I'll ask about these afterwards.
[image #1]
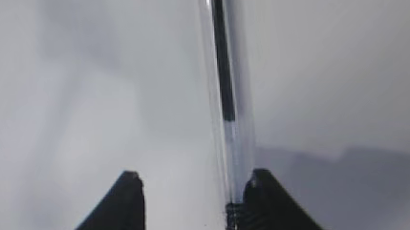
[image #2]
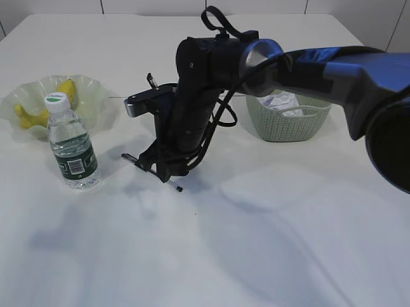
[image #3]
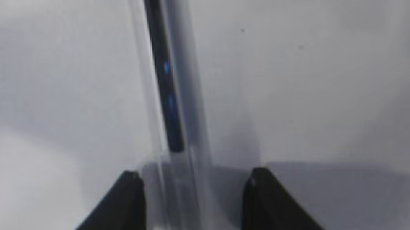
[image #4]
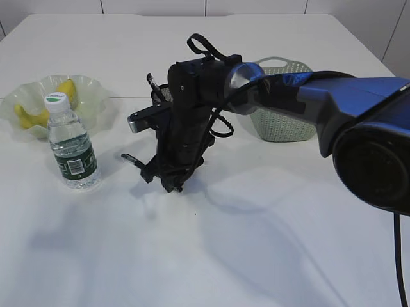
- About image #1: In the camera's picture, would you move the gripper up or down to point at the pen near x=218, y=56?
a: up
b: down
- a
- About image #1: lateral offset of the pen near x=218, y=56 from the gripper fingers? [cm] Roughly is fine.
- 1 cm right
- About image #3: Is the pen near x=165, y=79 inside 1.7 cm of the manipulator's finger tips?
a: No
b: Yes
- a
